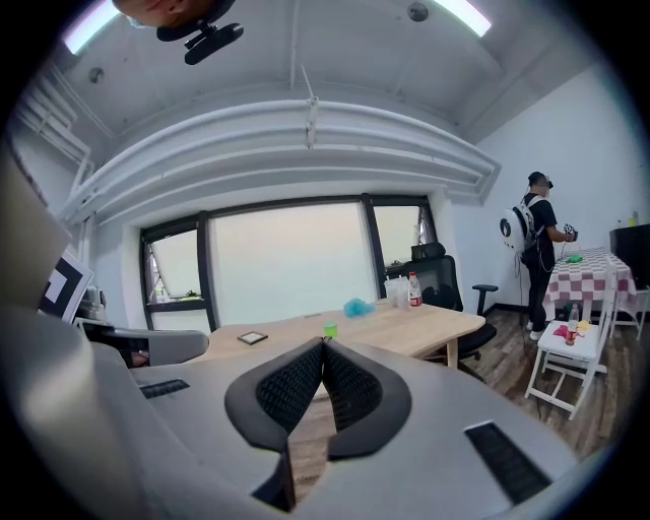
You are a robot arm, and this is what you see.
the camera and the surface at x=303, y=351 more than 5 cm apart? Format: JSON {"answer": true}
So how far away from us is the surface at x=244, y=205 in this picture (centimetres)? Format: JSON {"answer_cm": 131.7}
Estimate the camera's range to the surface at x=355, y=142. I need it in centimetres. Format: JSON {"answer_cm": 100.9}
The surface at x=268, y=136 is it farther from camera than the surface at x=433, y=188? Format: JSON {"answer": false}
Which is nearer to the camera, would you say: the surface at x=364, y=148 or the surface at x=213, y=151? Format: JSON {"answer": "surface at x=213, y=151"}
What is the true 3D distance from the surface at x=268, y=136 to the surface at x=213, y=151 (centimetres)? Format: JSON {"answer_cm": 40.9}
